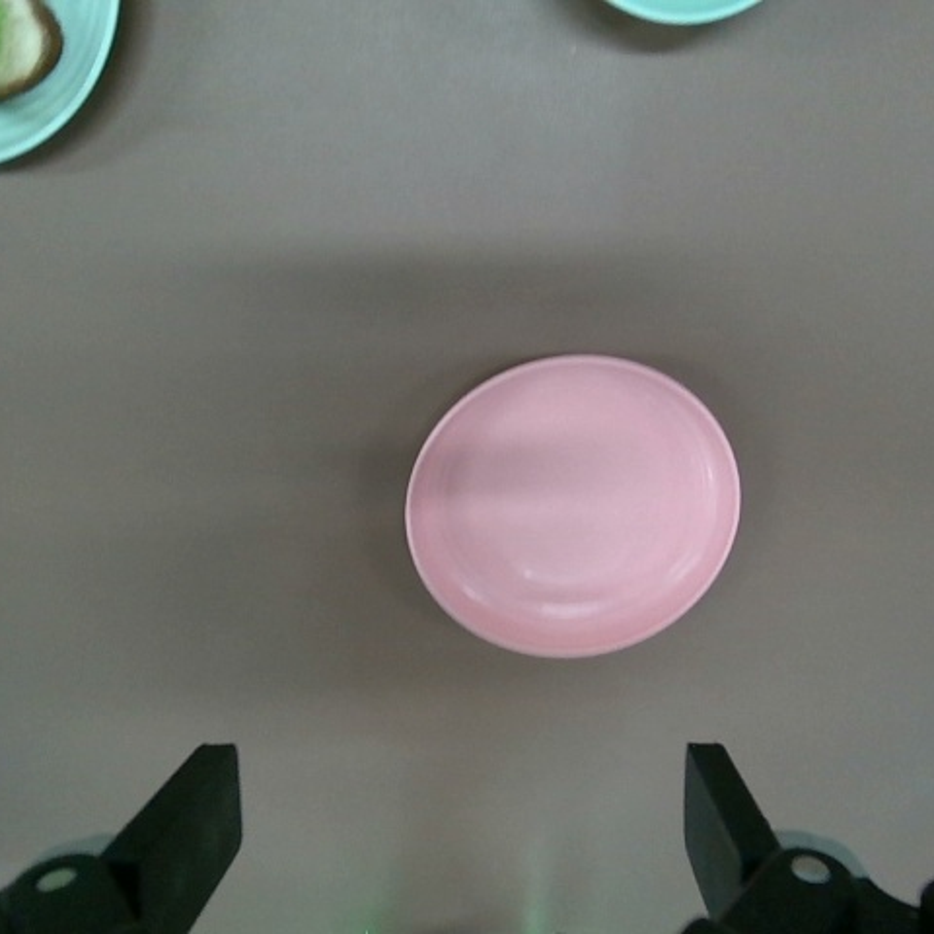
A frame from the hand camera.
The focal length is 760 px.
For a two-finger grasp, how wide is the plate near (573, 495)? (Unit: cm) 19.7
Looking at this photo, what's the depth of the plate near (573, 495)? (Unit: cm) 46.5
